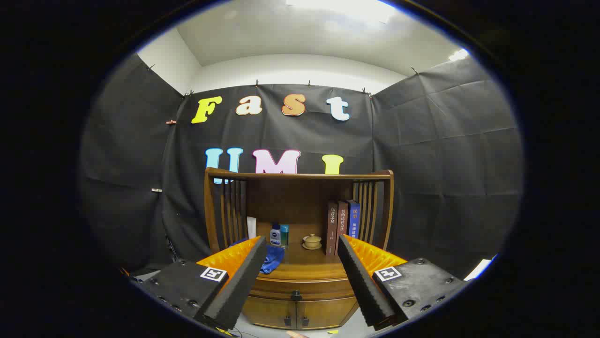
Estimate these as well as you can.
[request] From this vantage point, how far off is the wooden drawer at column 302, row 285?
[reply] Approximately 340 mm.
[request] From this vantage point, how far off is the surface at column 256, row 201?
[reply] Approximately 709 mm.
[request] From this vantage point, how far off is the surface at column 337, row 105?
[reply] Approximately 1167 mm.
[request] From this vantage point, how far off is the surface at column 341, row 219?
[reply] Approximately 537 mm.
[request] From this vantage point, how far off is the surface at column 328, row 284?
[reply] Approximately 339 mm.
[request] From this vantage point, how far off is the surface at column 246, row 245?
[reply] Approximately 117 mm.
